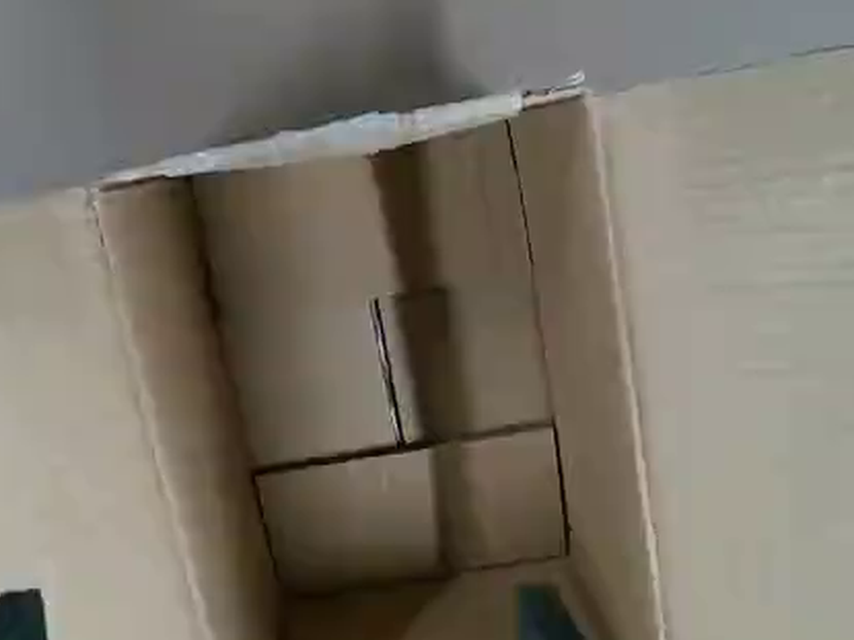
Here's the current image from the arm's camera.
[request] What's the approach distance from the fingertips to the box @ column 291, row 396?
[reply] Around 0.428 meters
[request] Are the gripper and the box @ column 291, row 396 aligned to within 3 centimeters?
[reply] No
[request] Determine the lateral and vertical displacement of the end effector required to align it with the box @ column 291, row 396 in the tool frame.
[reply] 0.023 meters left, 0.057 meters down
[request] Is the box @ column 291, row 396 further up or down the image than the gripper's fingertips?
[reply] Up
